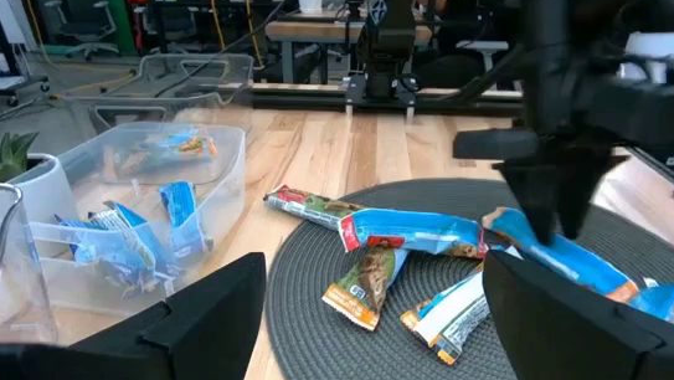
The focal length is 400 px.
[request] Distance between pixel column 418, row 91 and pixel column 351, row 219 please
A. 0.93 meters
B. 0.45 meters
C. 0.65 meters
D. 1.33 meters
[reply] B
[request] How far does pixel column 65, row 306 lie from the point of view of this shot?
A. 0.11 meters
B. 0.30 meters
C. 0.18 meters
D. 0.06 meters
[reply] B
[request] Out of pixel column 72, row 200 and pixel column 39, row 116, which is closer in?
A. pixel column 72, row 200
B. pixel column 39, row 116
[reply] A
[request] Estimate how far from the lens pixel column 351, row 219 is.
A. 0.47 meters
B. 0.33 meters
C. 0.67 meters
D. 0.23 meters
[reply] B
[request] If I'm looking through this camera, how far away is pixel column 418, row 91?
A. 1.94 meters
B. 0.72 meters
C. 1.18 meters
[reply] B
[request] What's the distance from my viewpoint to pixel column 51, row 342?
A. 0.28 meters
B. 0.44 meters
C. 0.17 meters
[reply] A
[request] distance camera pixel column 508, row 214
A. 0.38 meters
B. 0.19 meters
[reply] A
